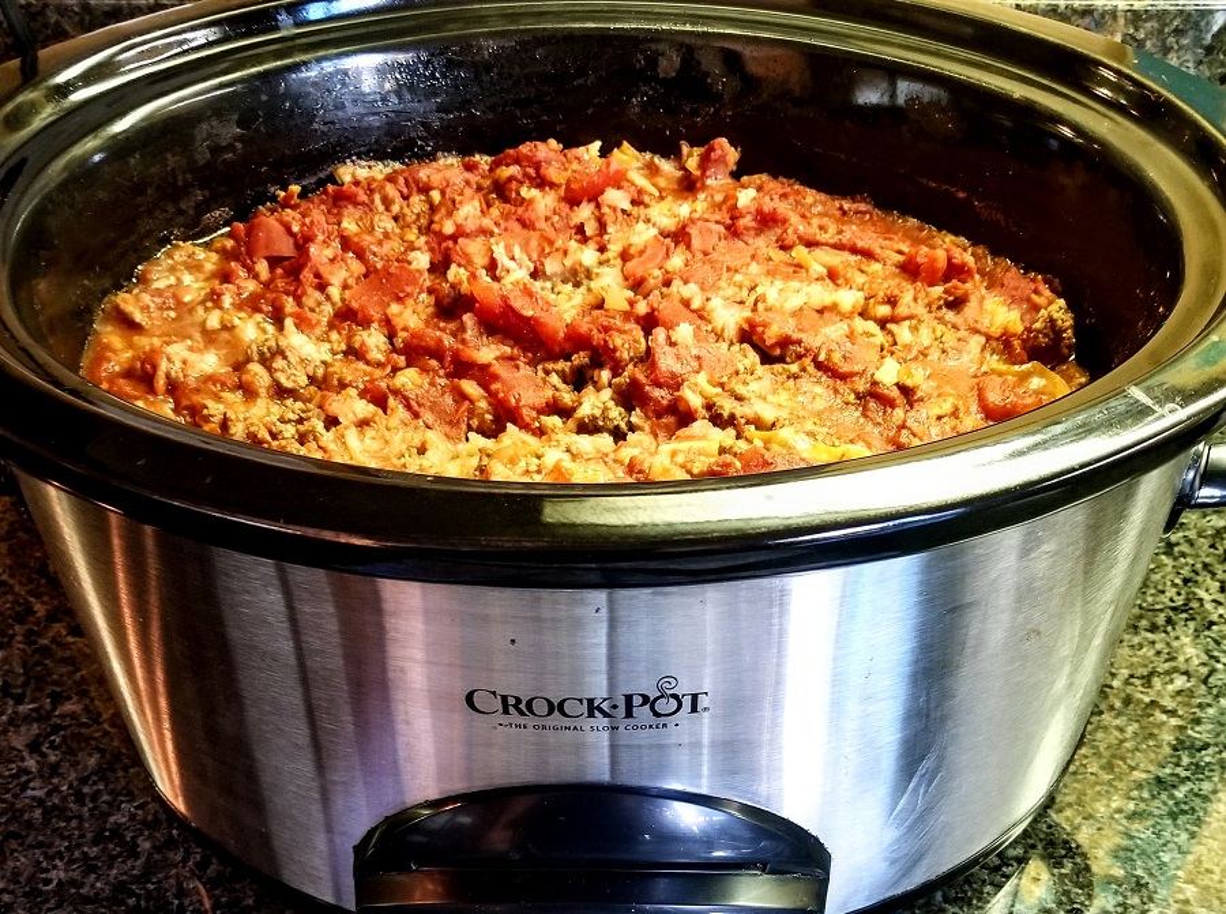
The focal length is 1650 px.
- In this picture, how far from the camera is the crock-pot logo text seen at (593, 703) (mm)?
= 426
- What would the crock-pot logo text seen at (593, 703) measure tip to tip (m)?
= 0.063
